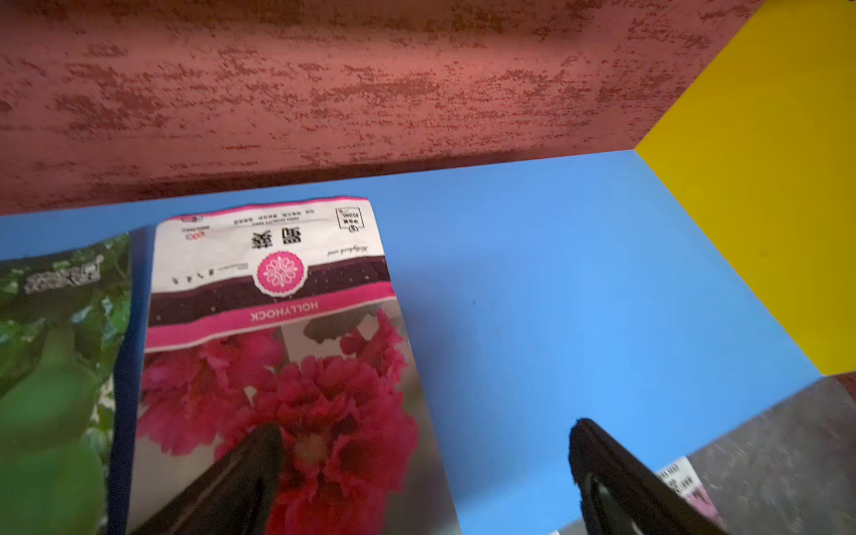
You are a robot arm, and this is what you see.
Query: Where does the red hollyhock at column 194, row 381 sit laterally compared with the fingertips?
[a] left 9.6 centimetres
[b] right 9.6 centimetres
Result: a
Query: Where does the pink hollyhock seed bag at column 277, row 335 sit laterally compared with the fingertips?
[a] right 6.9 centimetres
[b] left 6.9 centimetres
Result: b
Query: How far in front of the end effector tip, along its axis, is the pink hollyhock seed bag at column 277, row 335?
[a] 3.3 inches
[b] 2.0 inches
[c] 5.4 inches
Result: b
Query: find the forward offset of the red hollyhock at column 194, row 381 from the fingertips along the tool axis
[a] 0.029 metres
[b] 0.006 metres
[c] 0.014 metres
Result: a
